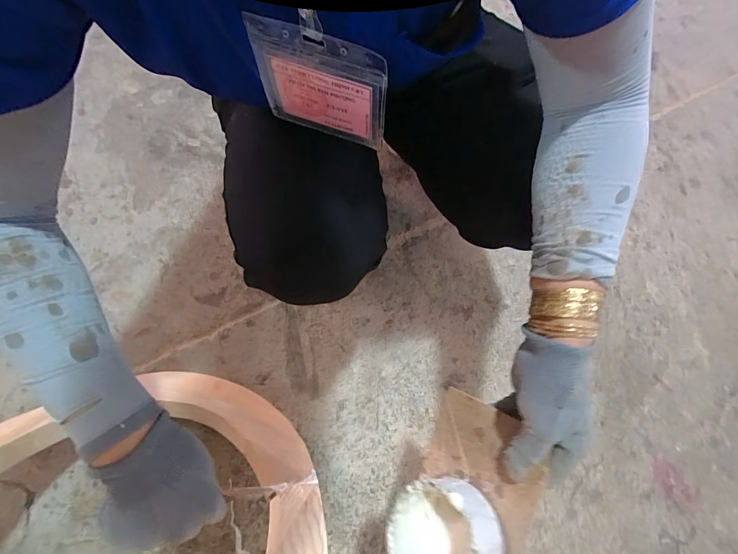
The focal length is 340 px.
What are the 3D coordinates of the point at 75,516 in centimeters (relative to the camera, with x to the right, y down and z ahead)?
(-41.3, 33.8, 49.0)

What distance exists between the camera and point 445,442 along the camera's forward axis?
1.124 feet

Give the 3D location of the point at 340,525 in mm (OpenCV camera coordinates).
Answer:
(-40, 353, 490)

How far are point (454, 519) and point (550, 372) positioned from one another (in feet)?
0.517

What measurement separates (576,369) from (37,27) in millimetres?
406

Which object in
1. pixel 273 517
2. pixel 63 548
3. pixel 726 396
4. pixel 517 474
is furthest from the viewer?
pixel 726 396

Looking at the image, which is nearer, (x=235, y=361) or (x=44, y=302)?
(x=44, y=302)

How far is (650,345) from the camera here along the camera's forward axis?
58.6 cm

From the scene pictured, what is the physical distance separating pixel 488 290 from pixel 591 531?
38.0 centimetres

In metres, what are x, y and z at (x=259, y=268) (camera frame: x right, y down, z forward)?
(-0.107, -0.008, 0.338)

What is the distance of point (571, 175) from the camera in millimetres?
277

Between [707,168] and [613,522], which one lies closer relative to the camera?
[613,522]

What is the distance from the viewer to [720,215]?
68.9 cm

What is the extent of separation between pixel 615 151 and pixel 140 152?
84.0 centimetres

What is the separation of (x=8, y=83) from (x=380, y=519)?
588 mm

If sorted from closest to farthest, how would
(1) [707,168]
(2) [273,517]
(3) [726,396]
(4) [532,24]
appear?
(4) [532,24], (2) [273,517], (3) [726,396], (1) [707,168]

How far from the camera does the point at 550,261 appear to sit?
0.938 ft

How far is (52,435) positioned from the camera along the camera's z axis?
0.438m

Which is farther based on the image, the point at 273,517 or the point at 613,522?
the point at 613,522

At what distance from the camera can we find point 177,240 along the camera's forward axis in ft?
2.132

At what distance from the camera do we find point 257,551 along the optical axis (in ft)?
1.556

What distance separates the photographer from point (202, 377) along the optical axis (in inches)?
20.39

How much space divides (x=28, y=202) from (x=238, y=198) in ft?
0.494
